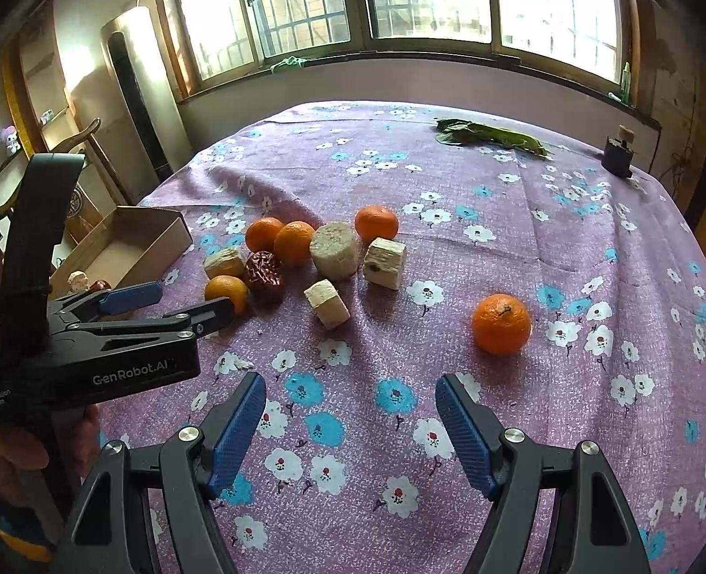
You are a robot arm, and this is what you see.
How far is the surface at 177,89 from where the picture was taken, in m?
From the viewpoint of this photo, the surface at 177,89 is 1.38 meters away.
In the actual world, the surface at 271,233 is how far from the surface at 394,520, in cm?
Measured point to point, the surface at 271,233 and the surface at 394,520 are 21 centimeters apart.
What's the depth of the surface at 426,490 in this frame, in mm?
The distance from the camera to the surface at 426,490 is 109 millimeters.
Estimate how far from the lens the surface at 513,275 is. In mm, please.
The distance from the camera to the surface at 513,275 is 193 millimeters.
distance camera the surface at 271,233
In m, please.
Seen from the camera, the surface at 271,233 lies at a depth of 0.22 meters.
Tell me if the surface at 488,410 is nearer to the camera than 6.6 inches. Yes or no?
yes
